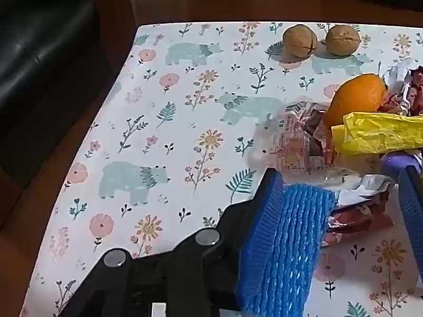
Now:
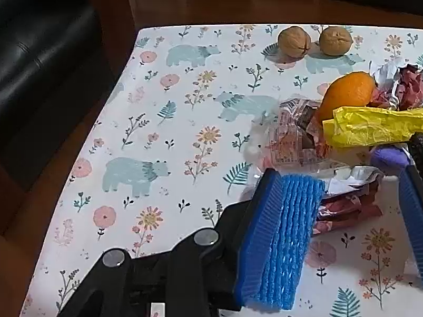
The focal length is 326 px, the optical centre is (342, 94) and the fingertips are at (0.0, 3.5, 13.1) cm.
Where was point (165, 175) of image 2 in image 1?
[164, 181]
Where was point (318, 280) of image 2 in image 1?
[326, 295]
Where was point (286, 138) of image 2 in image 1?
[293, 144]
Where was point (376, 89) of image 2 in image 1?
[387, 92]
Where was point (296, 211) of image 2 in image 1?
[304, 224]
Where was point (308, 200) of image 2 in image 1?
[317, 212]
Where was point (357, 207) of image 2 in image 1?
[368, 218]
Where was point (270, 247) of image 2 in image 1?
[276, 263]
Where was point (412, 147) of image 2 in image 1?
out of view
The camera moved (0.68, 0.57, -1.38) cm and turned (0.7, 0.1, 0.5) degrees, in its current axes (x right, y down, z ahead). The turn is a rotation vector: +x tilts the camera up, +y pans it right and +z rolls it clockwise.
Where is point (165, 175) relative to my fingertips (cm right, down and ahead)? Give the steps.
Match in image 1: (164, 181)
Lens distortion: too large to triangulate
Estimated depth ≈ 23.5 cm
Right of the camera ≈ -14.7 cm
Down from the camera ≈ 6.7 cm
From the fingertips = (right, down, depth) − fingertips = (-14.7, 6.7, 23.5) − (0.0, 3.5, 13.1) = (-14.7, 3.2, 10.4) cm
Between the fingers? no
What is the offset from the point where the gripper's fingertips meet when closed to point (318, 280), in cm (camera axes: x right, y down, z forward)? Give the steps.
Match in image 1: (326, 295)
Lens distortion: too large to triangulate
Estimated depth ≈ 18.7 cm
Right of the camera ≈ -1.6 cm
Down from the camera ≈ 12.2 cm
From the fingertips = (right, down, depth) − fingertips = (-1.6, 12.2, 18.7) − (0.0, 3.5, 13.1) = (-1.6, 8.7, 5.6) cm
Between the fingers? no
